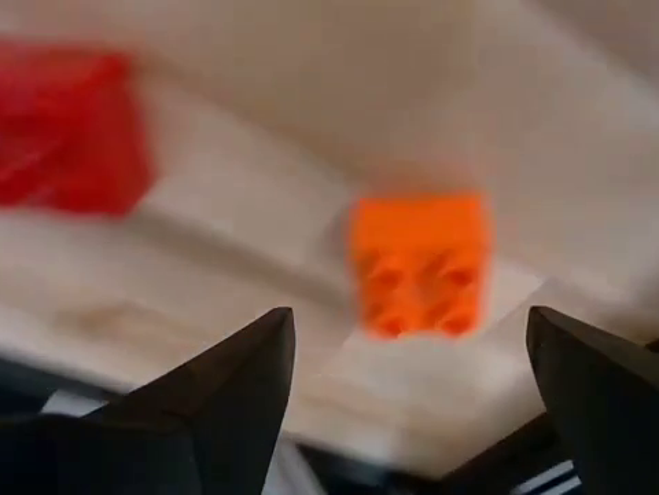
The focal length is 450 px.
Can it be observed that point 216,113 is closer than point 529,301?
Yes

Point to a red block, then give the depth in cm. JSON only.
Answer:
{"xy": [43, 127], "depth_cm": 9.5}

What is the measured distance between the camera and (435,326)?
12.0 centimetres

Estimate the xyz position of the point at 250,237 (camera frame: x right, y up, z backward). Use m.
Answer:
(-0.023, 0.003, -0.133)

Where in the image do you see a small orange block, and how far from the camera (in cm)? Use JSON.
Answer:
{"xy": [419, 261], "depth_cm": 10.8}

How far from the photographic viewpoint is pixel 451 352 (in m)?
0.160

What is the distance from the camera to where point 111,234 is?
5.40 inches

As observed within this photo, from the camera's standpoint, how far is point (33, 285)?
15.5cm

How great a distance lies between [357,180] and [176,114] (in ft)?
0.152

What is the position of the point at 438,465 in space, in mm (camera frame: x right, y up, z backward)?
(55, -110, -219)

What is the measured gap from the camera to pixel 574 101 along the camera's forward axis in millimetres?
97

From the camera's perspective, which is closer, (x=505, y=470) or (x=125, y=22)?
(x=125, y=22)

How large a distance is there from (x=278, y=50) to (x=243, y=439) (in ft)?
0.255

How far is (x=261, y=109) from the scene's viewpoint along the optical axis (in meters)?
0.107

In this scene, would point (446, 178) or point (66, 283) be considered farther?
point (66, 283)

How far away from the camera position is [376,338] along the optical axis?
6.26 inches

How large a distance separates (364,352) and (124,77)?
4.49 inches

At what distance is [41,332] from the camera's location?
0.172m

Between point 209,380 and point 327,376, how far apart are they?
0.111 meters
